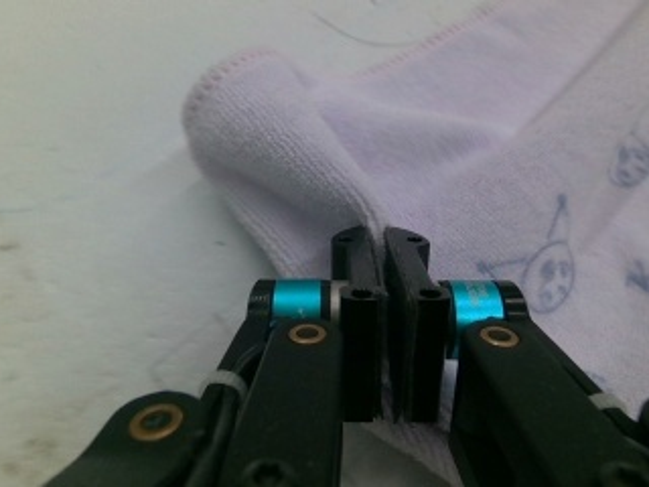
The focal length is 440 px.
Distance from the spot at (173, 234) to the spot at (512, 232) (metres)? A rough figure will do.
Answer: 0.09
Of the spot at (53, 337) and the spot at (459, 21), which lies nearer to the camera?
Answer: spot at (53, 337)
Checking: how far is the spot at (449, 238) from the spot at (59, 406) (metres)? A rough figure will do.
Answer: 0.10
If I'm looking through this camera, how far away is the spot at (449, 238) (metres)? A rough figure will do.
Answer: 0.11
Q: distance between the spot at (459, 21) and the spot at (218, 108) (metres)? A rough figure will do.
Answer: 0.11
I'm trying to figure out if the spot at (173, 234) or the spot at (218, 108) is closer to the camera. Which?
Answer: spot at (218, 108)
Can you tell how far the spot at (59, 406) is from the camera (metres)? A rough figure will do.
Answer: 0.10
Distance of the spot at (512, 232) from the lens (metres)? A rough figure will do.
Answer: 0.11
